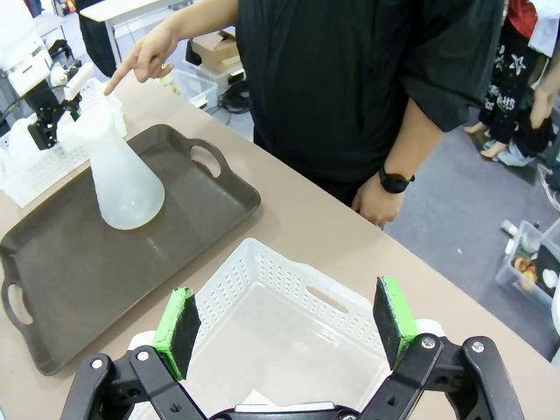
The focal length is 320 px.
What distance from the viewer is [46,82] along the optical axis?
1.247 ft

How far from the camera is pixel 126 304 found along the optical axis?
370 millimetres

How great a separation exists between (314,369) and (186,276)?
0.651ft

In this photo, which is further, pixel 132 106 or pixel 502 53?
pixel 502 53

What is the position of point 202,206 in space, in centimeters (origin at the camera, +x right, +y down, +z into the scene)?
(-11.7, -1.6, 46.7)

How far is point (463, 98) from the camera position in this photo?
367 millimetres

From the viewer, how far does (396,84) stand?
43.1cm

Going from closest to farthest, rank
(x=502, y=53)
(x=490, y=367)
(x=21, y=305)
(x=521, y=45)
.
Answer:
(x=490, y=367) → (x=21, y=305) → (x=521, y=45) → (x=502, y=53)

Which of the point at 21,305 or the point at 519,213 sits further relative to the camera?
the point at 519,213

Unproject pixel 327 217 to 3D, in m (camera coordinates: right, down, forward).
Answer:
(0.068, 0.000, 0.456)

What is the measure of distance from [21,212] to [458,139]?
93.74 inches

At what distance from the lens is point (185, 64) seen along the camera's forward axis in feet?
7.902

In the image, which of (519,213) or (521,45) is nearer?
(521,45)

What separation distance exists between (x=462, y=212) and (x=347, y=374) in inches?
62.60

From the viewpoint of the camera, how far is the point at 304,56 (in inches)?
16.57

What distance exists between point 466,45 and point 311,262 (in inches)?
13.88

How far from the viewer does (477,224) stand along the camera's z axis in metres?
1.535

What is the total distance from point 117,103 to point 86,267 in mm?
319

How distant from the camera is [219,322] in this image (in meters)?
0.360

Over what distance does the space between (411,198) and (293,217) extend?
1.384 m

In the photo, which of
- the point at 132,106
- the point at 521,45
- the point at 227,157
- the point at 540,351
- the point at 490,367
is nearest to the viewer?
the point at 490,367

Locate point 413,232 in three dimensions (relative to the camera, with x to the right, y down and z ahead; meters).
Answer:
(0.671, 0.074, 1.510)

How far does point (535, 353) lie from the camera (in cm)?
30.9
